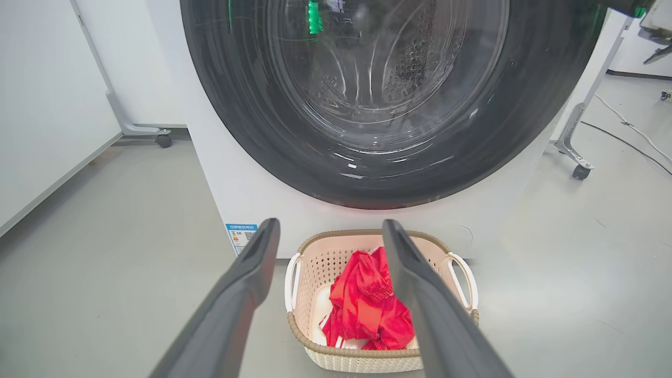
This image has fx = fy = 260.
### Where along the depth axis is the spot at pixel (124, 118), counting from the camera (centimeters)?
approx. 93.1 cm

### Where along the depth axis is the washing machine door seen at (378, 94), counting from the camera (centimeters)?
approx. 39.0 cm

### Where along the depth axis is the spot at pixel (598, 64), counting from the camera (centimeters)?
approx. 79.3 cm

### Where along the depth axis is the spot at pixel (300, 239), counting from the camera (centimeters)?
approx. 53.1 cm

